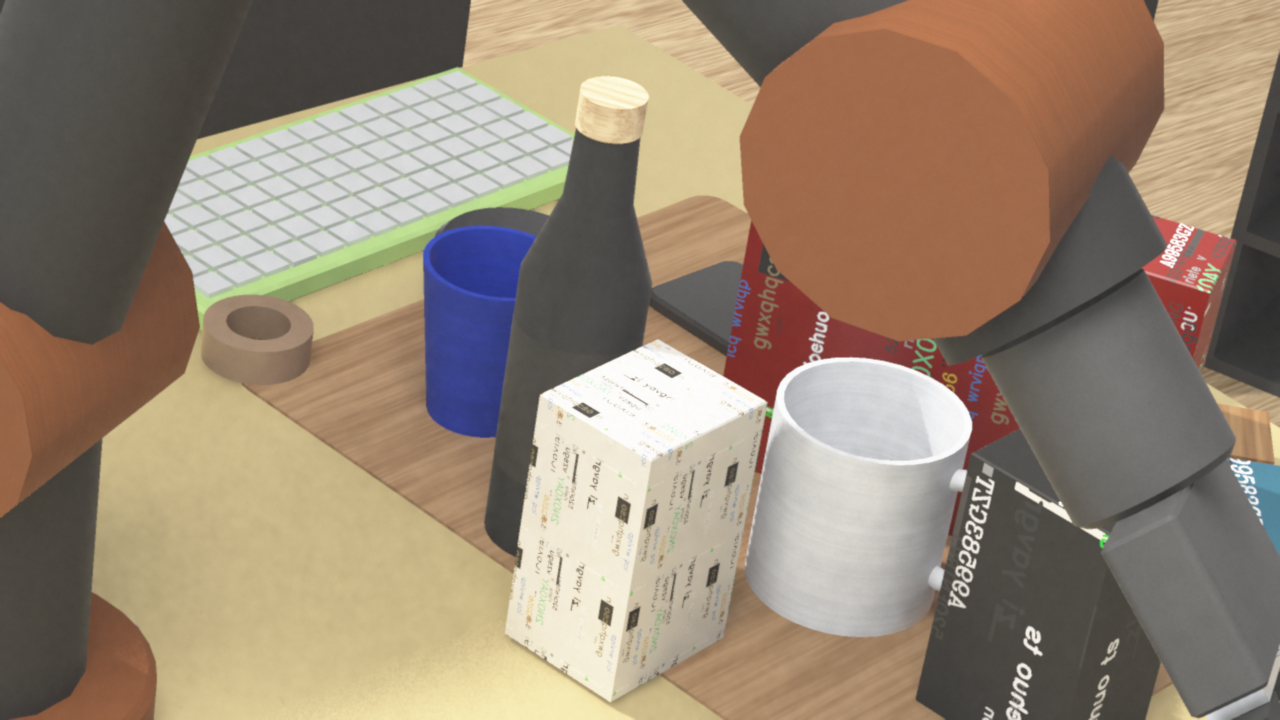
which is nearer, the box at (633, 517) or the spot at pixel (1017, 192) The spot at pixel (1017, 192).
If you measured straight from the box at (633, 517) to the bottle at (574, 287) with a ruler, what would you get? 0.12 metres.
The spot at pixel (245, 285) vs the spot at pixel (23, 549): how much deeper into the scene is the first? 0.40 metres.
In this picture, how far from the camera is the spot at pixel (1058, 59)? 1.11 metres.
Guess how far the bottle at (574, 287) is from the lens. 1.53 metres.
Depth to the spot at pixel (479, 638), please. 1.55 metres.
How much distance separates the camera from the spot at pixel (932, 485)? 1.56 metres.
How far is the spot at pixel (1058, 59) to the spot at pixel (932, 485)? 0.47 metres.
